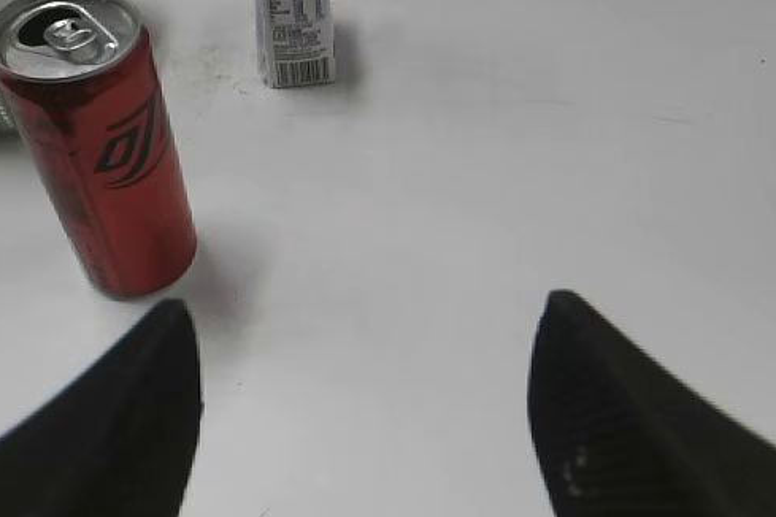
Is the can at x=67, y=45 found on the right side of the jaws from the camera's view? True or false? False
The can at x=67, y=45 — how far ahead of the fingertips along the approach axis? 18.1 cm
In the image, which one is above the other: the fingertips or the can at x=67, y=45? The can at x=67, y=45
